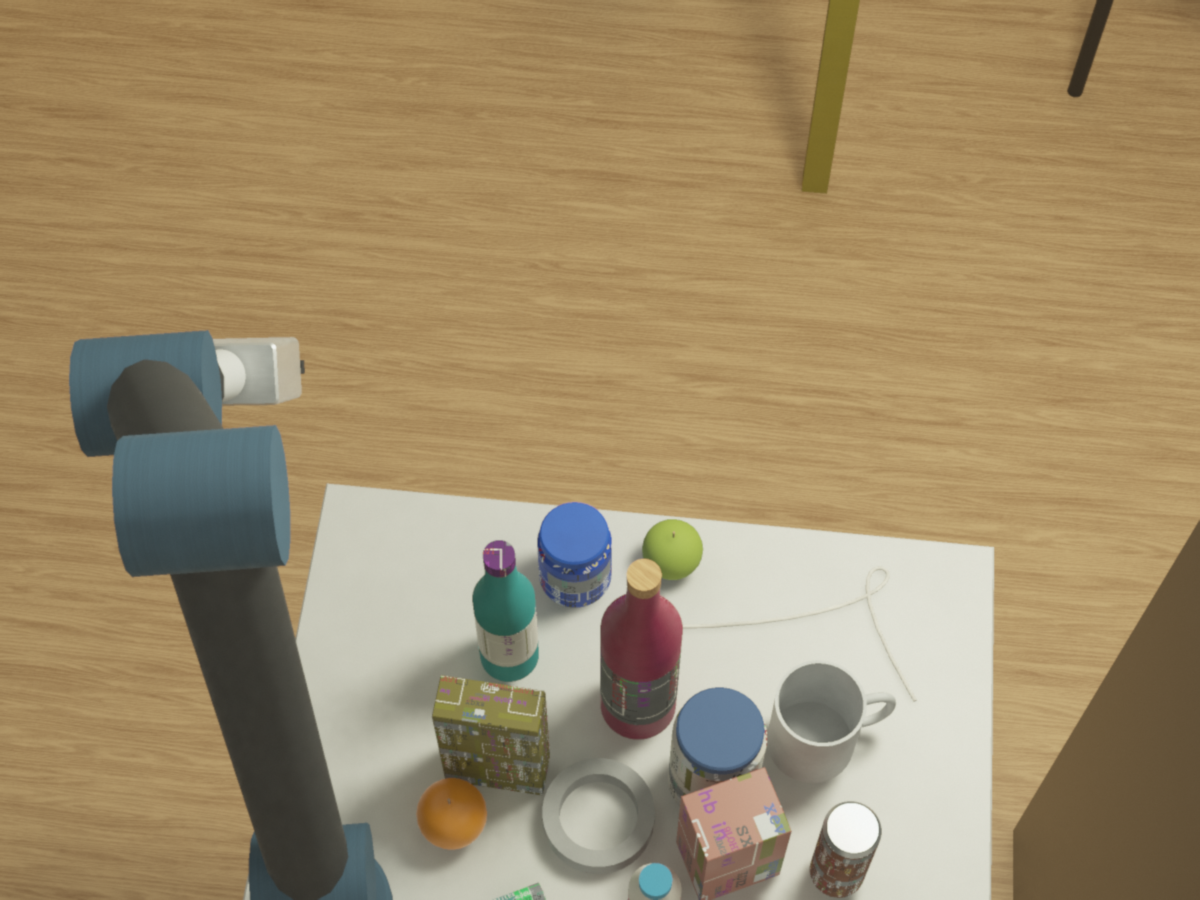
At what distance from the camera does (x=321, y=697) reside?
6.302ft

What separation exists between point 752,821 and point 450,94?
6.689 feet

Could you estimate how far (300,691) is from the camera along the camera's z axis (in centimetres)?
145.6

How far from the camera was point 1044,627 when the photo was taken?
2954mm

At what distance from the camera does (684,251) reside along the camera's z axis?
3.295 meters

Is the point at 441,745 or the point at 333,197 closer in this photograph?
the point at 441,745

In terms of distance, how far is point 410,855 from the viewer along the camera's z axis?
184.2cm

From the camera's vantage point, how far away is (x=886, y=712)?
1861 mm

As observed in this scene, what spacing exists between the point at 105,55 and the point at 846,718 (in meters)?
2.211

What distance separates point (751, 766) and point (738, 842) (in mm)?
76

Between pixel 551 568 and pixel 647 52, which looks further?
pixel 647 52

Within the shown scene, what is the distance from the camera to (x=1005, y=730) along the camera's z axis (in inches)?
113.10

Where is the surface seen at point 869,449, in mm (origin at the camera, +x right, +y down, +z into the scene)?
(436, -1, 3106)

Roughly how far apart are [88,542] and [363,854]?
4.868 ft

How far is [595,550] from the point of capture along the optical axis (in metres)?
1.885

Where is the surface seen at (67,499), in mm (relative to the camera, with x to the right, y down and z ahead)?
(-850, 79, 3064)

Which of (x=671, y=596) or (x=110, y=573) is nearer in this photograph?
(x=671, y=596)
